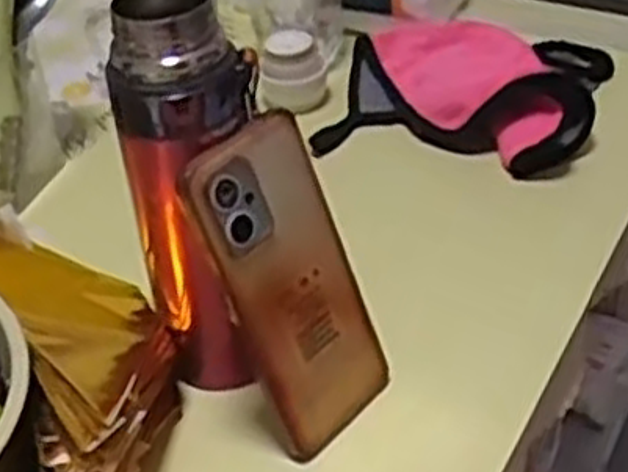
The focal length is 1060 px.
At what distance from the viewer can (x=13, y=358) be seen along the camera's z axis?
510 millimetres

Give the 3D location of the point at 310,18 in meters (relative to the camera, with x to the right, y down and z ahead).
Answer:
(-0.003, -0.181, 0.882)

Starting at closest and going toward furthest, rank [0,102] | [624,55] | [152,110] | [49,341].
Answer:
[152,110] < [49,341] < [0,102] < [624,55]

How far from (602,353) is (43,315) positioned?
60.4cm

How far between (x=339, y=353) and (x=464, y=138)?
246 mm

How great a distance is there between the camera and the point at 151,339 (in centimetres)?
55.6

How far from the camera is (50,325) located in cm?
55.0

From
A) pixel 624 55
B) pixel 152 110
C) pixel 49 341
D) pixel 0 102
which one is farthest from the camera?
pixel 624 55

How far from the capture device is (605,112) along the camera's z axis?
33.38 inches

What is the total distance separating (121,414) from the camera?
474 mm

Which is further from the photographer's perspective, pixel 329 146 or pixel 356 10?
pixel 356 10

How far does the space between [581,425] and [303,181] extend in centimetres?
57.6

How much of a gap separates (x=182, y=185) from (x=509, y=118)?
311mm

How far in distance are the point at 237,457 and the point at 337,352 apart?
2.92 inches

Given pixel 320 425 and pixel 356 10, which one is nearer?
pixel 320 425

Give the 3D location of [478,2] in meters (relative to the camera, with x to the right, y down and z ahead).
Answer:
(0.144, -0.204, 0.926)

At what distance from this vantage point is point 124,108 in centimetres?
48.5

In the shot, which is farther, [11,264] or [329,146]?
[329,146]

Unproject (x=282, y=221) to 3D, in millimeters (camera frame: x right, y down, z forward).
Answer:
(-15, -7, 505)

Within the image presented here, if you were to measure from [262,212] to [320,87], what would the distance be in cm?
32.0

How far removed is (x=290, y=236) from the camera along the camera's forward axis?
1.671ft

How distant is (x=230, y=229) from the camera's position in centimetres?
48.5

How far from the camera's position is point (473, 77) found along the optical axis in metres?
0.771
